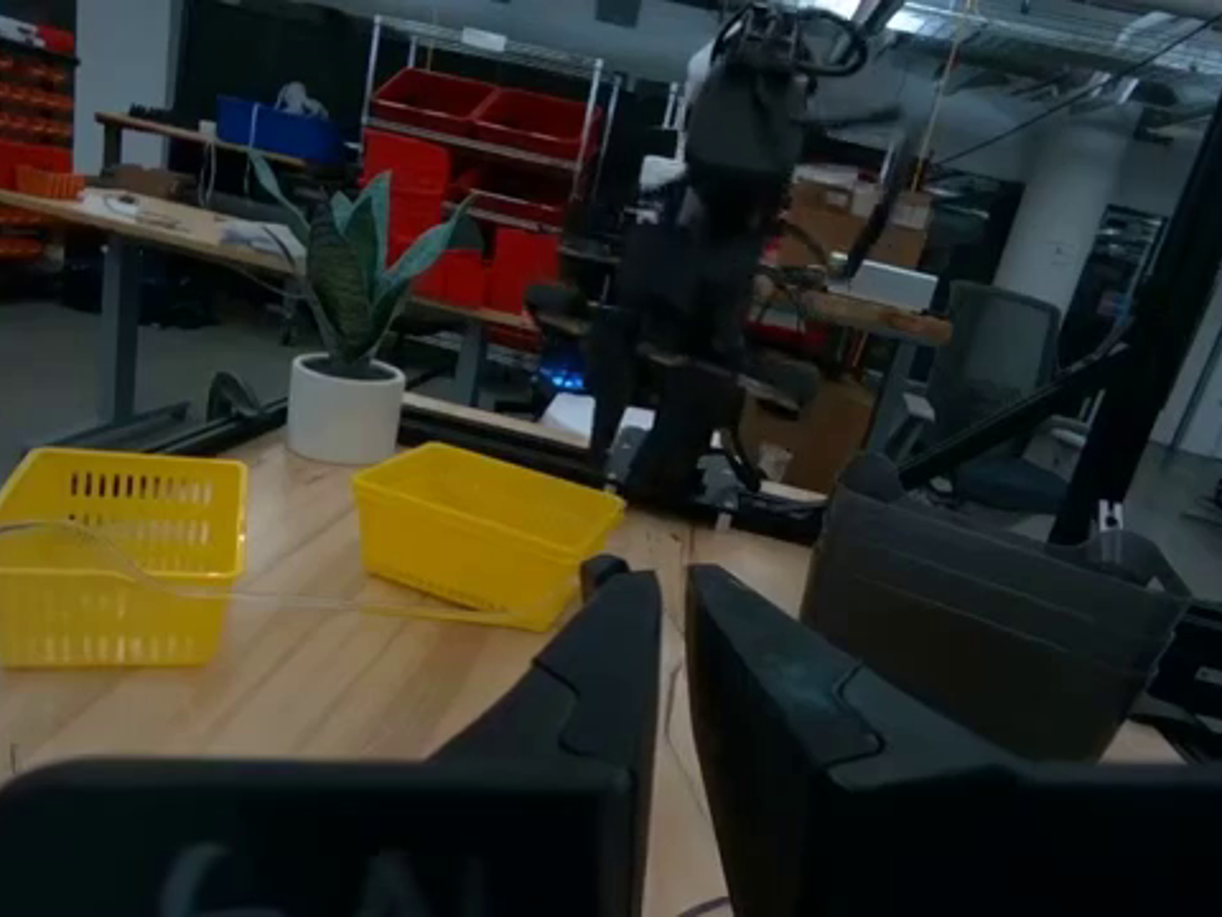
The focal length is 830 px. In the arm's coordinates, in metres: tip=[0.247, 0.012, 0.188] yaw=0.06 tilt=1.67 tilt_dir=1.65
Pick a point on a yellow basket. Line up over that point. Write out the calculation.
Yellow basket: pixel (75, 615)
Going straight down, the gripper lands: below the image
Offset right in the image ≈ -0.217 m
Offset up in the image ≈ 0.235 m
Image right, in the arm's axes = (cos(yaw), sin(yaw)) = (cos(0.06), sin(0.06)) = (0.998, 0.060)
Image up, in the arm's axes = (-sin(yaw), cos(yaw)) = (-0.060, 0.998)
Move = offset right × image right + offset up × image up = -0.217 × (0.998, 0.060) + 0.235 × (-0.060, 0.998) = (-0.231, 0.222) m
Goal = tip + move = (0.247, 0.012) + (-0.231, 0.222) = (0.016, 0.234) m
Length of the move = √((-0.231)² + 0.222²) = 0.320 m
Lined up before the move (within 0.02 m)? 0.320 ≥ 0.02, so no
